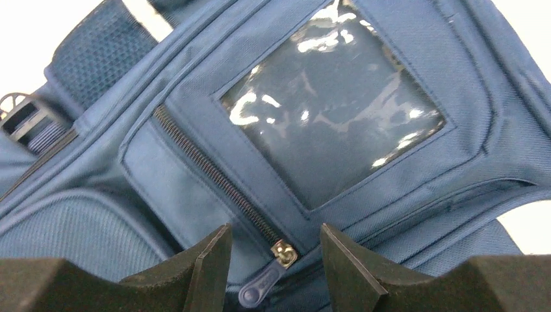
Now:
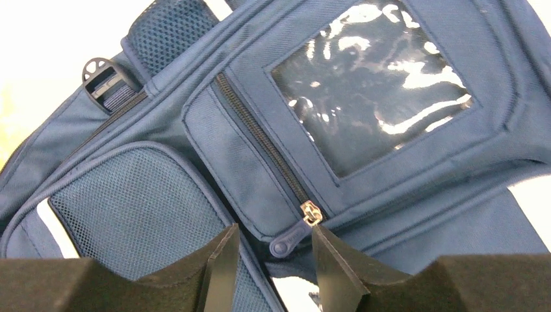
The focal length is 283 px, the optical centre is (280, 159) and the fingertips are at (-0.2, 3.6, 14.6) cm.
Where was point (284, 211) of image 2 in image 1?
[251, 253]
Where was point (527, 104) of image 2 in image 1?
[505, 120]
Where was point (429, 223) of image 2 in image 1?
[413, 262]
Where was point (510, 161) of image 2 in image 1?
[493, 183]
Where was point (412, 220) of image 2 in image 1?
[393, 257]
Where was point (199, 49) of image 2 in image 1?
[135, 76]
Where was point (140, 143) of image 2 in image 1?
[71, 191]
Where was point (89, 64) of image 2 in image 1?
[4, 100]
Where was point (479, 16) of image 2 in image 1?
[447, 27]
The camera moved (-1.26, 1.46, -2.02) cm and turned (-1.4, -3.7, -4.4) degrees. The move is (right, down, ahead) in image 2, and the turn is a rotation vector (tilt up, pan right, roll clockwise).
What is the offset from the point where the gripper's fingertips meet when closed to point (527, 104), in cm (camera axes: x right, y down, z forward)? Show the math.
Same point in image 1: (505, 120)
Lens distortion: small
Corrected for the turn = (505, 120) rotated by (1.4, 3.7, 4.4) degrees = (540, 130)
Shift in y = 130 − 104 = 26 px
Pixels from centre = 130 − 159 = -29 px
Depth = (focal length × move down − pixels from centre × move ahead) ÷ shift = (283 × 1.46 − (-29) × (-2.02)) ÷ 26 = (413.18 − 58.58) ÷ 26 = 354.6 ÷ 26 = 13.6 cm
Right of the camera ≈ 12.1 cm
Down from the camera ≈ -2.7 cm
Offset = (right, down, depth) − fingertips = (12.1, -2.7, 13.6) − (-0.2, 3.6, 14.6) = (12.3, -6.3, -1.0) cm
Is that point where the fingertips would close? no
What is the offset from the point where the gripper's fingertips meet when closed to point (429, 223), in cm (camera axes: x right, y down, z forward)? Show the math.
Same point in image 1: (413, 262)
Lens distortion: small
Corrected for the turn = (413, 262) rotated by (1.4, 3.7, 4.4) degrees = (426, 268)
Shift in y = 268 − 223 = 45 px
Pixels from centre = 268 − 159 = 109 px
Depth = (focal length × move down − pixels from centre × move ahead) ÷ shift = (283 × 1.46 − 109 × (-2.02)) ÷ 45 = (413.18 − (-220.18)) ÷ 45 = 633.36 ÷ 45 = 14.1 cm
Right of the camera = (x − centre x) × depth ÷ focal length = (429 − 280) × 14.1 ÷ 283 = 7.4 cm
Down from the camera = (y − centre y) × depth ÷ focal length = (223 − 159) × 14.1 ÷ 283 = 3.2 cm
Offset = (right, down, depth) − fingertips = (7.4, 3.2, 14.1) − (-0.2, 3.6, 14.6) = (7.6, -0.4, -0.5) cm
Is that point where the fingertips would close? no
